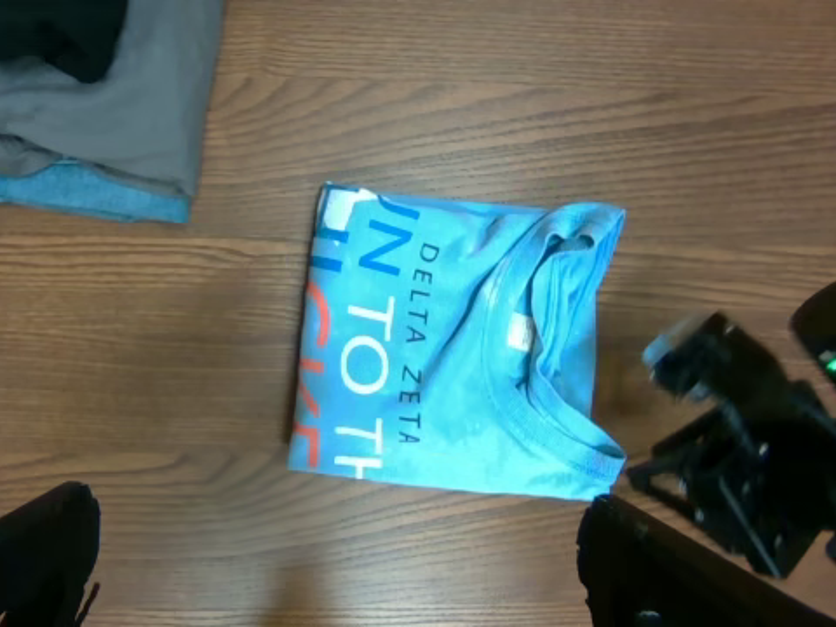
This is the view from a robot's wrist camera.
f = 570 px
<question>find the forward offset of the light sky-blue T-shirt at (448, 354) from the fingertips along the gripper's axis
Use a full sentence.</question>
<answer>Depth-wise, along the approach, the light sky-blue T-shirt at (448, 354) lies in front of the fingers by 27.0 centimetres.</answer>
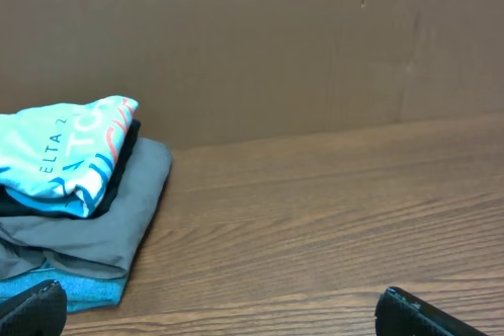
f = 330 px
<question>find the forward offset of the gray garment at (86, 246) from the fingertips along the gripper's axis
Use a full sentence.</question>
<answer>Depth-wise, along the approach, the gray garment at (86, 246) lies in front of the fingers by 18.1 centimetres.</answer>
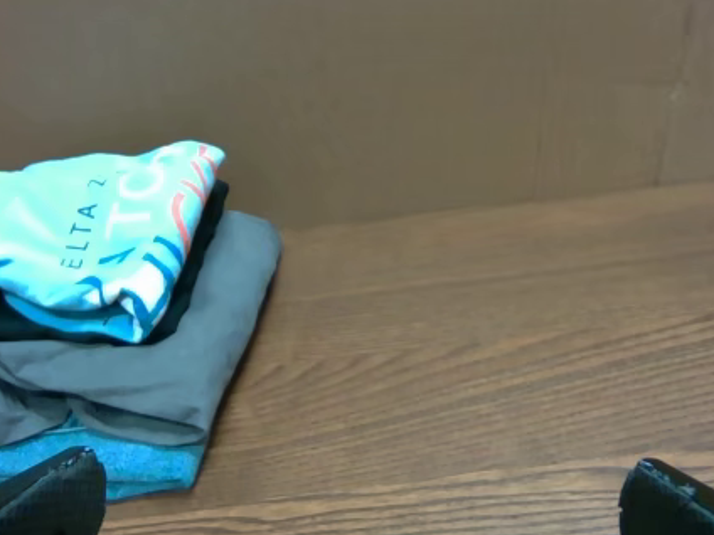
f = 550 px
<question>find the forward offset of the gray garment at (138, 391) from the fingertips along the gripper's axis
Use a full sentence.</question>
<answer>Depth-wise, along the approach, the gray garment at (138, 391) lies in front of the fingers by 18.1 centimetres.</answer>
